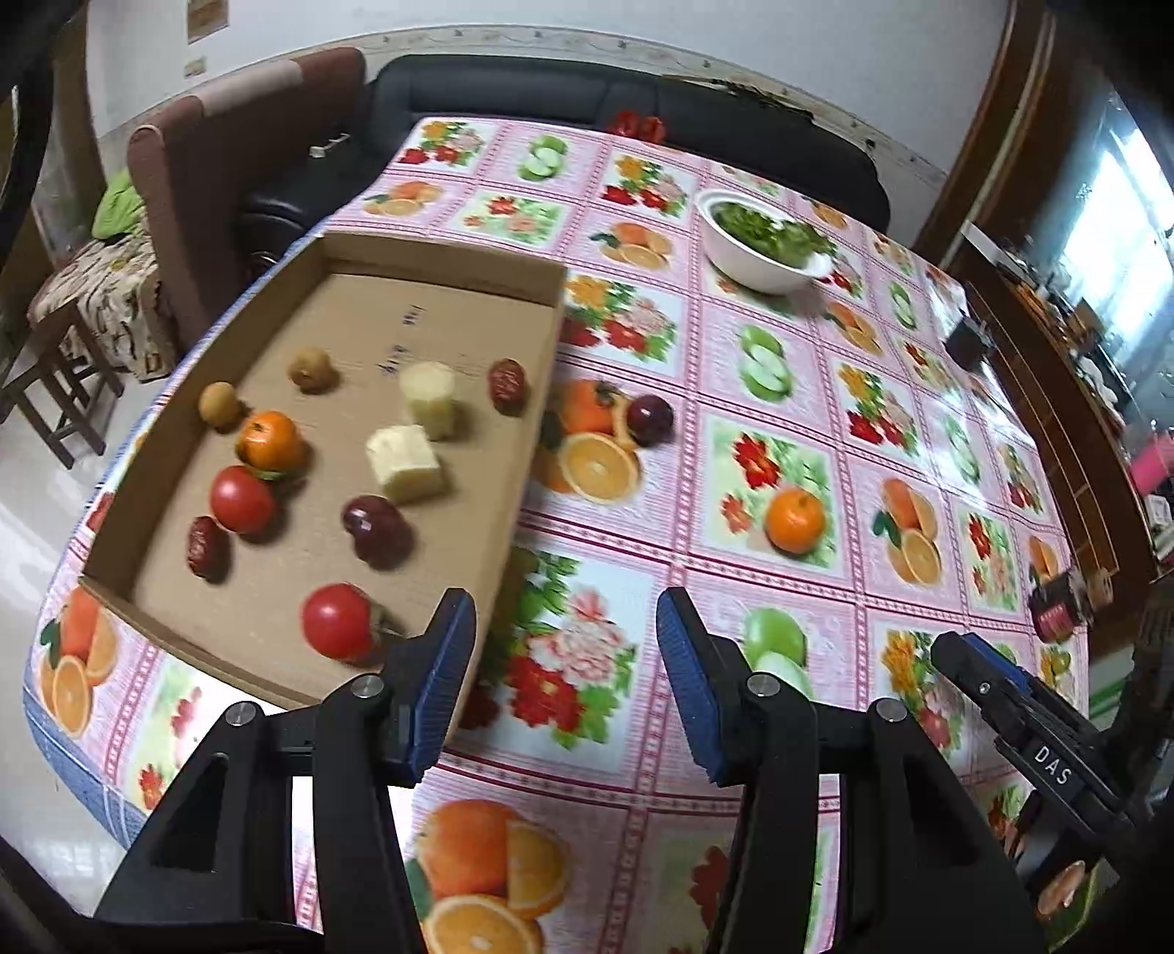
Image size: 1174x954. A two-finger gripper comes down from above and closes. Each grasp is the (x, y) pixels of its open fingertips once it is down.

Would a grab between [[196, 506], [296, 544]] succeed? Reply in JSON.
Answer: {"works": false, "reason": "blocked"}

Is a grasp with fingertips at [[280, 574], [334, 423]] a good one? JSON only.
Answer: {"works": false, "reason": "slips"}

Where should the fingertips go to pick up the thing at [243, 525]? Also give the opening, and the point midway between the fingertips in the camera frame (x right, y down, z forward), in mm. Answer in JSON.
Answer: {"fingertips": [[235, 560], [298, 418]], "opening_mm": 88, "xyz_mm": [-154, 1, 197]}

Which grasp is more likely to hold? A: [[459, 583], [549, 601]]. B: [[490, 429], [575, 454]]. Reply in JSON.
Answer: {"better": "B", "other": "off_balance"}

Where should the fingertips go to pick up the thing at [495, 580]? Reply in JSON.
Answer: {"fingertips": [[504, 445], [555, 456]]}

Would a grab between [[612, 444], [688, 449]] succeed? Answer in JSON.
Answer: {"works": false, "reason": "slips"}

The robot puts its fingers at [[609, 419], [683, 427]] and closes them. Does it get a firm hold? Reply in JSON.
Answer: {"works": true}

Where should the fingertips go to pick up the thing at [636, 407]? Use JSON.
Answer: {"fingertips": [[609, 404], [685, 441]]}

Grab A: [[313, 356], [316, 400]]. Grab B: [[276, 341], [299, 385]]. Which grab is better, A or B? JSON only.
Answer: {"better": "A", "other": "finger_hits_object"}

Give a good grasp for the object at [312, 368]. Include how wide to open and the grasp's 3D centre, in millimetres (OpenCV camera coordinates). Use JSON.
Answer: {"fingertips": [[285, 400], [332, 353]], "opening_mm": 44, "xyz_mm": [-156, -64, 240]}

